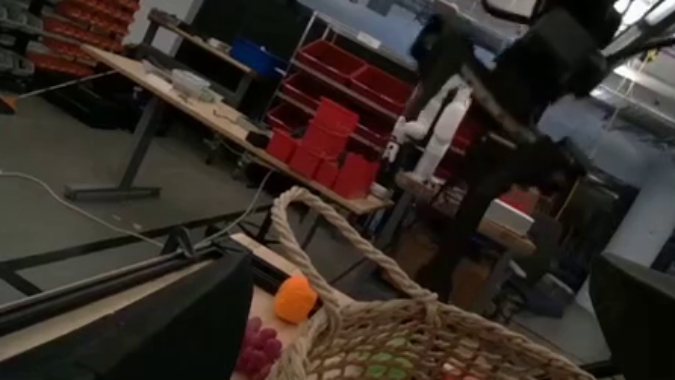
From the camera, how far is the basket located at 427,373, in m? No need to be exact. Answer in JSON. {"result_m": 0.4}
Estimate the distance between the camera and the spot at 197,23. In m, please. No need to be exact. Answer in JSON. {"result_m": 5.3}
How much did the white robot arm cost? The photo doesn't show a price, so I can't tell what it cost.
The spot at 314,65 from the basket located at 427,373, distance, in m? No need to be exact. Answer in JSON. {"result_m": 4.4}
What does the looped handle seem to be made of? It seems to be made of twisted rope or a similar natural fiber.
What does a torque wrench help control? How tightly a fastener is turned
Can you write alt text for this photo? A tilted view of a cluttered workshop, with a woven basket and an orange object between dark gripper fingers and red bins on a table behind.
